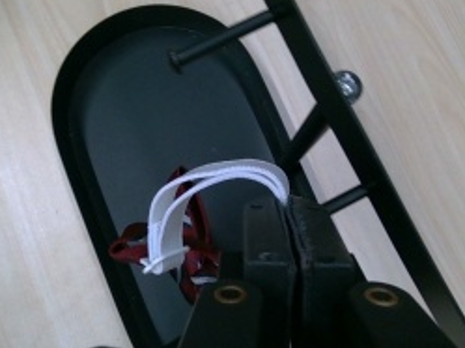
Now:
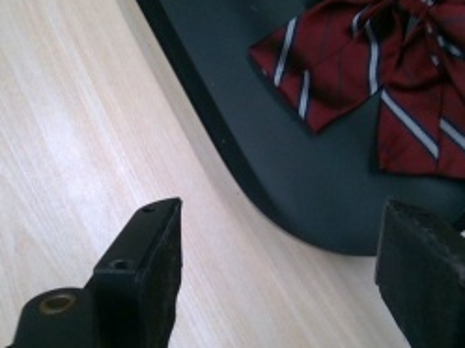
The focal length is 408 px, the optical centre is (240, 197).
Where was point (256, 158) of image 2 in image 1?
[156, 314]
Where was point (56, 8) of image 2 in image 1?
[6, 164]
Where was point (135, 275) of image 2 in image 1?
on the gripper
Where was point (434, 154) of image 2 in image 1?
hidden
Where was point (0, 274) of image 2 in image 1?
out of view
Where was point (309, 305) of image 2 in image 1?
out of view
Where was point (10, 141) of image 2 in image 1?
out of view
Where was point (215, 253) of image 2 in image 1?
out of view
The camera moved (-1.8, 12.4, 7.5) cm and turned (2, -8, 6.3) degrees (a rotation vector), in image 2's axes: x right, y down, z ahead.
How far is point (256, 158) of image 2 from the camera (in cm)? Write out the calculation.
Match in image 1: (156, 314)
Lens distortion: small
With the camera's turn undone = (156, 314) rotated by (-2, 8, -6.3) degrees = (227, 333)
Disparity in y = 333 - 158 = 175 px
Pixels from centre = 333 - 197 = 136 px
Depth = (focal length * move down - pixels from centre * move ahead) / disparity = (408 * 12.4 - 136 * 7.5) / 175 = (5059.2 - 1020) / 175 = 4039.2 / 175 = 23.1 cm
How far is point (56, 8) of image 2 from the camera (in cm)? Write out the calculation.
Match in image 1: (6, 164)
Lens distortion: small
With the camera's turn undone = (6, 164) rotated by (-2, 8, -6.3) degrees = (75, 201)
Disparity in y = 201 - 8 = 193 px
Pixels from centre = 201 - 197 = 4 px
Depth = (focal length * move down - pixels from centre * move ahead) / disparity = (408 * 12.4 - 4 * 7.5) / 193 = (5059.2 - 30) / 193 = 5029.2 / 193 = 26.1 cm
